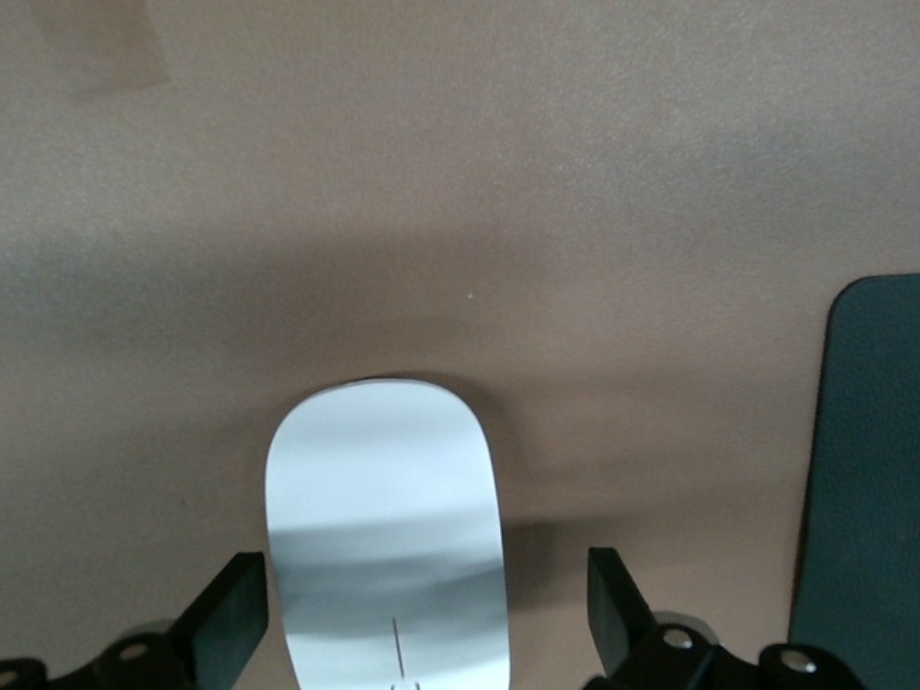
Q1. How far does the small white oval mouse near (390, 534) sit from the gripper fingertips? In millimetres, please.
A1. 29 millimeters

